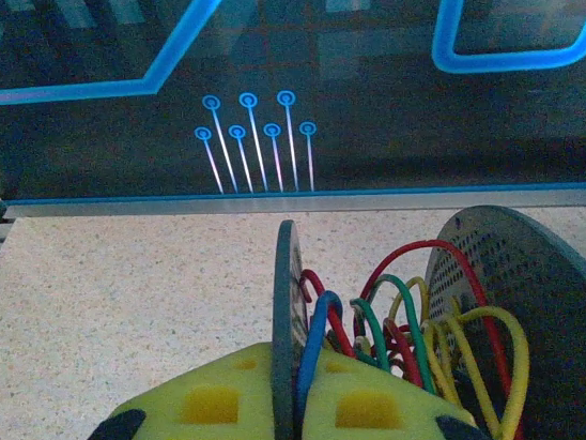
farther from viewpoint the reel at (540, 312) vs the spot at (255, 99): The spot at (255, 99)
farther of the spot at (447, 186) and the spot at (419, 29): The spot at (447, 186)
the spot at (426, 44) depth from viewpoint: 34.7 centimeters
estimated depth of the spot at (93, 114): 41.9 centimeters
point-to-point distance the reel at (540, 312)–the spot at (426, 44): 30.0 centimeters
